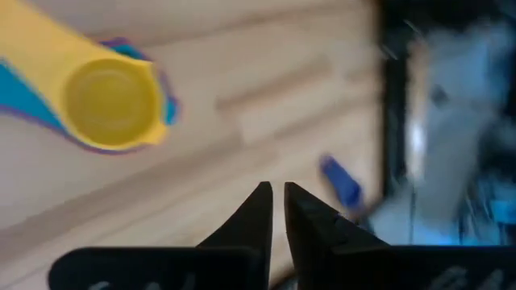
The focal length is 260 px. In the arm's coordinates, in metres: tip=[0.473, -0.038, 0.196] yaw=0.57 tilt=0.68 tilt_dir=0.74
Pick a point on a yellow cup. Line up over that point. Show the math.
Yellow cup: at (97, 87)
Spot straight below the gripper: (142, 125)
Offset right in the picture ≈ -0.041 m
Offset up in the picture ≈ 0.038 m
Picture right, in the arm's axes = (cos(yaw), sin(yaw)) = (cos(0.57), sin(0.57)) = (0.842, 0.540)
Picture up, in the arm's axes = (-sin(yaw), cos(yaw)) = (-0.540, 0.842)
Move = offset right × picture right + offset up × picture up = -0.041 × (0.842, 0.540) + 0.038 × (-0.540, 0.842) = (-0.055, 0.010) m
Goal = tip + move = (0.473, -0.038) + (-0.055, 0.010) = (0.418, -0.028) m
Length of the move = √((-0.055)² + 0.010²) = 0.056 m
Lined up before moving (within 0.02 m)? 0.056 ≥ 0.02, so no
